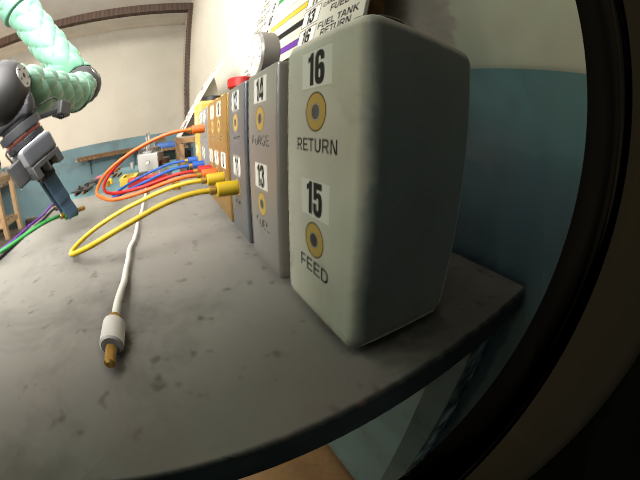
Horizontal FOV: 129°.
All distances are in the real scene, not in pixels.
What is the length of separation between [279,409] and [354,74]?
15.0cm

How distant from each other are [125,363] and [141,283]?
9.7cm

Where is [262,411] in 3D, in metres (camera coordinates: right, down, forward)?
(-0.026, 0.079, 0.113)

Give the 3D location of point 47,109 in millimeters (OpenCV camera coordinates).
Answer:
(-445, -213, 277)

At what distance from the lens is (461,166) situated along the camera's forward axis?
143mm

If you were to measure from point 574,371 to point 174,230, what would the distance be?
1.790 feet

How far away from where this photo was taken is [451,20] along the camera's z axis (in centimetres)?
21.2

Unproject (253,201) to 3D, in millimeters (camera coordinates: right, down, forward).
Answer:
(-61, -35, 253)

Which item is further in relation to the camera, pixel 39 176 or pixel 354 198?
pixel 39 176

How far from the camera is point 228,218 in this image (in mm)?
372

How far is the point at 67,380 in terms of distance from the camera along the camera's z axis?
0.103m

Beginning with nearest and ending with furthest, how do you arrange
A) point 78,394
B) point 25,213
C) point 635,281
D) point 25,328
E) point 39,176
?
point 78,394 < point 25,328 < point 635,281 < point 39,176 < point 25,213

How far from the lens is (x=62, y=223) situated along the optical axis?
359 mm

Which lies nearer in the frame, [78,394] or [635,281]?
[78,394]

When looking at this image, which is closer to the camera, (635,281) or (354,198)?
(354,198)

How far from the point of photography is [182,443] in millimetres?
90

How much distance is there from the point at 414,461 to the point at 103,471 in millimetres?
407

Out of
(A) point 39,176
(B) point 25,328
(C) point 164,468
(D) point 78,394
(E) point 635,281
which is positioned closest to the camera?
(C) point 164,468

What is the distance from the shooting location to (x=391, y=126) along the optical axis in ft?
0.357

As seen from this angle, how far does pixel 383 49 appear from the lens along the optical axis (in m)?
0.094

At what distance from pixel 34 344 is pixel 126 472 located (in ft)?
0.435

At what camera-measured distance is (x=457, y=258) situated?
266mm

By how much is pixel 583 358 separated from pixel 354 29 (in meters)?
0.407
